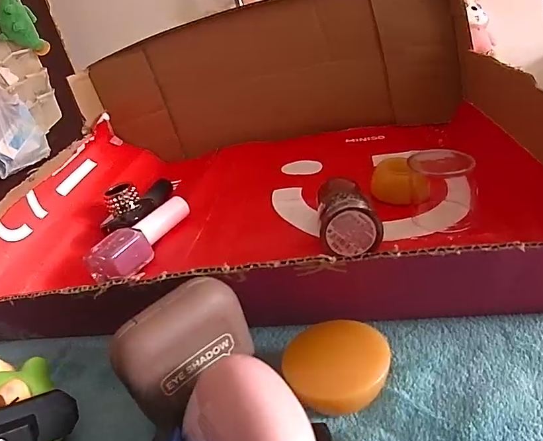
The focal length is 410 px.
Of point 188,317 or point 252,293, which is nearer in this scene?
point 188,317

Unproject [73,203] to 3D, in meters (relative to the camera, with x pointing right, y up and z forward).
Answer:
(-0.166, 0.022, 0.319)

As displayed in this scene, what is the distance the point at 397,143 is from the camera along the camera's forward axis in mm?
334

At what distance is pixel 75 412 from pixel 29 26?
4.418 feet

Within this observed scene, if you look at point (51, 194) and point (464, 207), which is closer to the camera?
point (464, 207)

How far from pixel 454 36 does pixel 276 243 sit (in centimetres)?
25.9

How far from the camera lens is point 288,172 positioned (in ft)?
1.036

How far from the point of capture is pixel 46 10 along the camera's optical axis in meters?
1.261

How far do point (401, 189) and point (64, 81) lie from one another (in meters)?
1.502

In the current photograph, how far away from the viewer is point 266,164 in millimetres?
341

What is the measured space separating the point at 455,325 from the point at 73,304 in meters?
0.168

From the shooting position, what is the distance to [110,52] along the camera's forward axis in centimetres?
138.1

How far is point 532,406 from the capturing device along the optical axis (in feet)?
0.353

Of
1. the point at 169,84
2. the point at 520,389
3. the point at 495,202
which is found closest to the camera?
the point at 520,389

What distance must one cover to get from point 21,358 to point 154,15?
1410 mm

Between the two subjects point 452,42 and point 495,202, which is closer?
point 495,202

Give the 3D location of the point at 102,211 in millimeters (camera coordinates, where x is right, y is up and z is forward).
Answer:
(-140, 12, 320)

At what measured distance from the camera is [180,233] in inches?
10.29

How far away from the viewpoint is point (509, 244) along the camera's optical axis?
0.390 feet

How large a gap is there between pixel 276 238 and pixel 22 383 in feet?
0.497

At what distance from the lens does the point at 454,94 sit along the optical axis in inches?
13.31

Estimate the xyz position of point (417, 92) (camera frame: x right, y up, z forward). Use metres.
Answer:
(0.131, 0.123, 0.345)

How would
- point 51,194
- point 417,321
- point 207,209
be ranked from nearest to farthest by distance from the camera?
point 417,321, point 207,209, point 51,194
